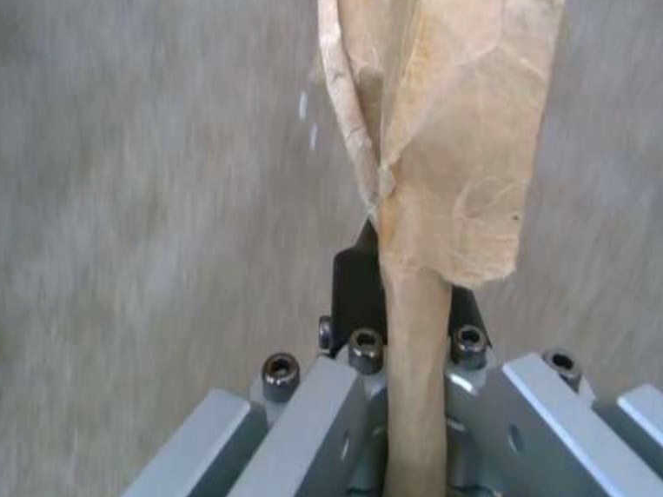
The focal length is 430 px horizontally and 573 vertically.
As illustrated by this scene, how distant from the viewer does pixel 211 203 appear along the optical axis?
0.41m

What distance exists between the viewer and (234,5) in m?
0.48

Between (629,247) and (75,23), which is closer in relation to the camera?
(629,247)

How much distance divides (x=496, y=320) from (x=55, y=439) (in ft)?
1.25

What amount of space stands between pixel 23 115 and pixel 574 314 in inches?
21.89

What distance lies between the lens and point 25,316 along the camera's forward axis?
37.9 centimetres

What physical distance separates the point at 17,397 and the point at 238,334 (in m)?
0.18

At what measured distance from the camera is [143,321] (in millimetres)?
378

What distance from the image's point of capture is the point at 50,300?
383 millimetres

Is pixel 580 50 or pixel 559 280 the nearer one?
pixel 559 280

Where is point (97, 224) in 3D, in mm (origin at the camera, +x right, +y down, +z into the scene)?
(-217, -17, 403)

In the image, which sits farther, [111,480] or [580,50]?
[580,50]

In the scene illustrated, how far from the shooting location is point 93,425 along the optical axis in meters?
0.35

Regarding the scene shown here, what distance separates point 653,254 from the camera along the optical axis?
0.40 metres

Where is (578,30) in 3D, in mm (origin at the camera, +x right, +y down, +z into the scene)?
(285, -189, 471)

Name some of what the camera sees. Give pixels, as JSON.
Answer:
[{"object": "crumpled tan paper", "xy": [446, 119]}]

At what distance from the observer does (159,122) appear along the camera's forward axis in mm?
434

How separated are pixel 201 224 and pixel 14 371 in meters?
0.18
